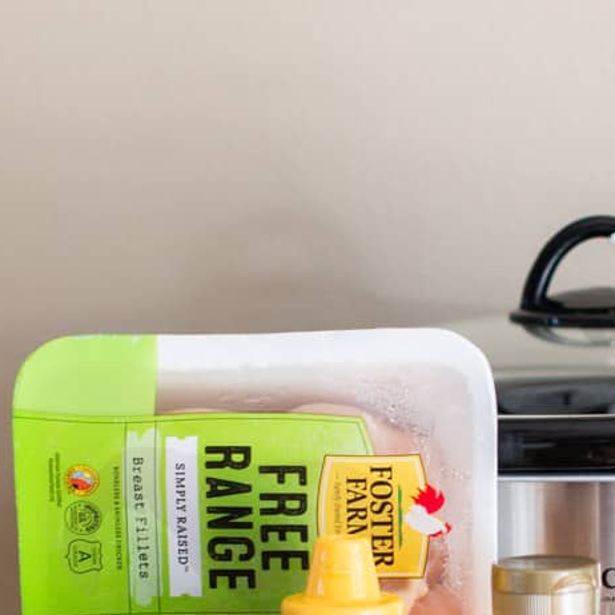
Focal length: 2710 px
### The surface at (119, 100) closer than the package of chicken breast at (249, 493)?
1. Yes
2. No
2

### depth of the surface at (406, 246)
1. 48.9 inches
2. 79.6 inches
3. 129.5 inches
1

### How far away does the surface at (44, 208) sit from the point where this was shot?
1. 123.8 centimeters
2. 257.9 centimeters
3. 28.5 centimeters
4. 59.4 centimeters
1

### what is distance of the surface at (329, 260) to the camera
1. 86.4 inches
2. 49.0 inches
2

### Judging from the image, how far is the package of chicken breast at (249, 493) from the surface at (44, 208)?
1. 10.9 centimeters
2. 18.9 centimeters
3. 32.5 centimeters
3

